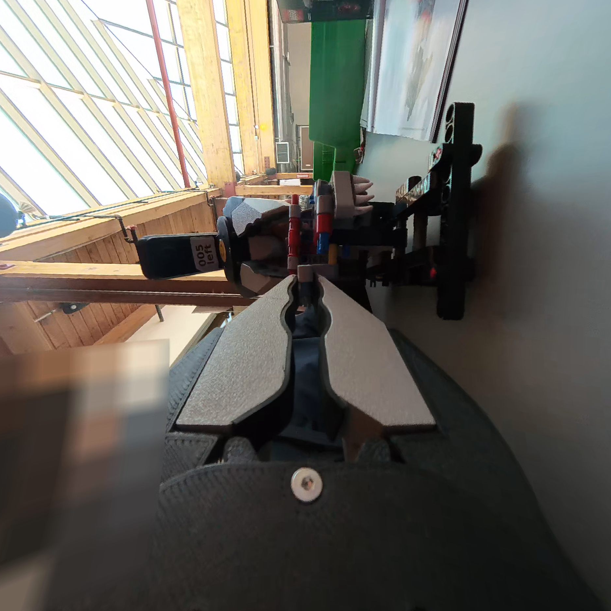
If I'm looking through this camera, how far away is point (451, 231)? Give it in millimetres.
104 millimetres
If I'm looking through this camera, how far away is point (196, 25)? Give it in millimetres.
4518 millimetres
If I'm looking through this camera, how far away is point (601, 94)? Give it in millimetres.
63 millimetres
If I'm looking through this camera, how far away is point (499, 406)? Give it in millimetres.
97 millimetres
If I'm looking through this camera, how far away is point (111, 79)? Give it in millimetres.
4828 millimetres
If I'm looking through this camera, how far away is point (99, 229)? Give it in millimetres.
2680 millimetres
